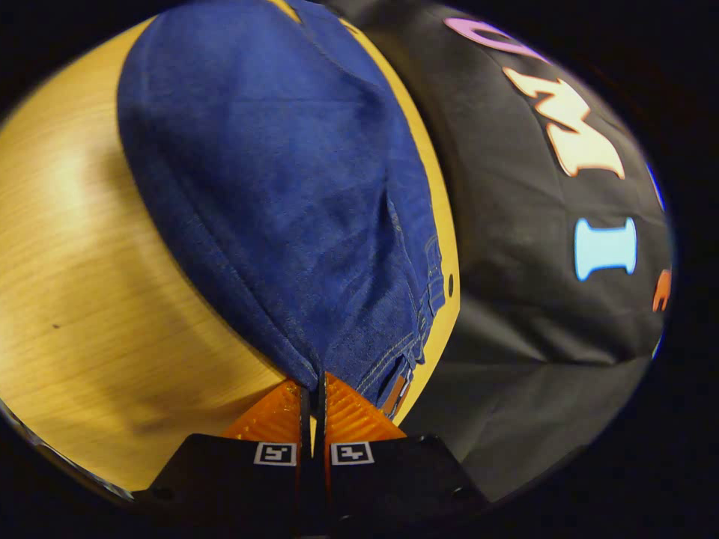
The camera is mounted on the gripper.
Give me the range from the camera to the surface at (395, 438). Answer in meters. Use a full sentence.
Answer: The depth of the surface at (395, 438) is 0.072 meters.
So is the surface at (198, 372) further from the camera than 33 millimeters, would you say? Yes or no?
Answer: yes
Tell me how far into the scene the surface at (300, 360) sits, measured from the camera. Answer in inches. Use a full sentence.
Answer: The distance between the lens and the surface at (300, 360) is 4.6 inches.
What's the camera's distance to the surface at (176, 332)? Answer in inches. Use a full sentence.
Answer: From the viewpoint of this photo, the surface at (176, 332) is 2.8 inches away.
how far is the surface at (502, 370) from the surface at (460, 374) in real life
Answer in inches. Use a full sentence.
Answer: The surface at (460, 374) and the surface at (502, 370) sit about 5.2 inches from each other.
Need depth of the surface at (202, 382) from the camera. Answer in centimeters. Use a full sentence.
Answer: The z-distance from the camera to the surface at (202, 382) is 7.8 centimeters.
